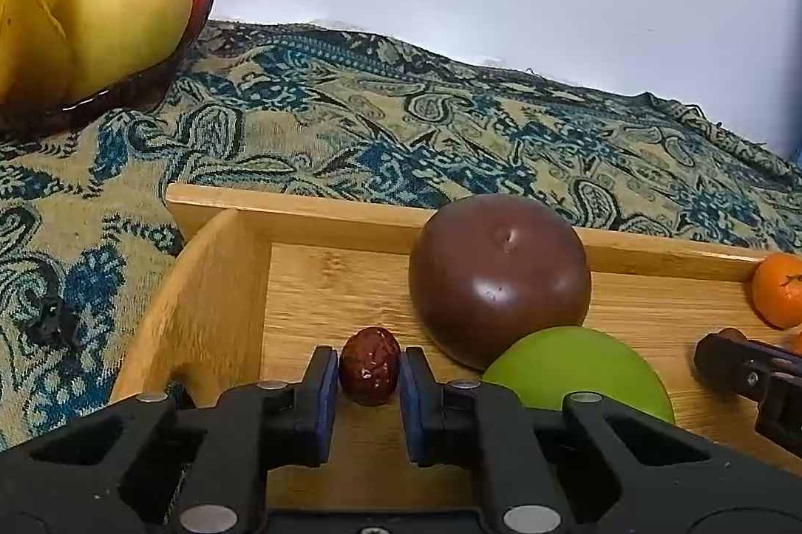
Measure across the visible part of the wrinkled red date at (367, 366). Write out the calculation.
True size: about 2.4 cm
Opposite edges: (365, 406), (371, 326)
Size in the image = sqrt((371 - 365)^2 + (406 - 326)^2) = 80 px
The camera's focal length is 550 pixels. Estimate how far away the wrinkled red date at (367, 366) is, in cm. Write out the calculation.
Depth = focal length * true size / size in the image = 550 * 2.4 / 80 = 16.5 cm
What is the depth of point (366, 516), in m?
0.061
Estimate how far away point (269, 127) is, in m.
0.276
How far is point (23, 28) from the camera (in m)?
0.216
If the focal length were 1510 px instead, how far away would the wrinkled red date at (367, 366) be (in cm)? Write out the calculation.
Depth = focal length * true size / size in the image = 1510 * 2.4 / 80 = 45.3 cm
